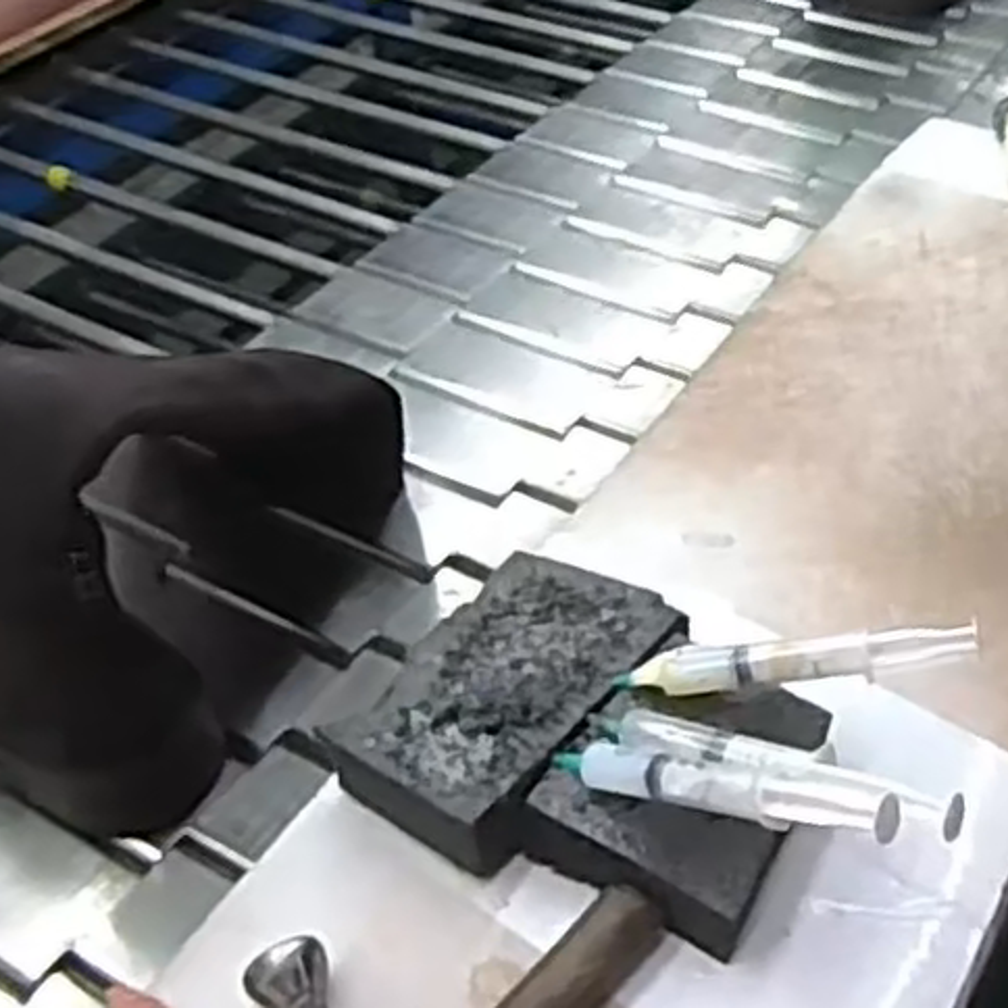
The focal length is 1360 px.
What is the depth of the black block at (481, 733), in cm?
54.7
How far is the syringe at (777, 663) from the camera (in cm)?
51.4
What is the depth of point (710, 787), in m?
0.461
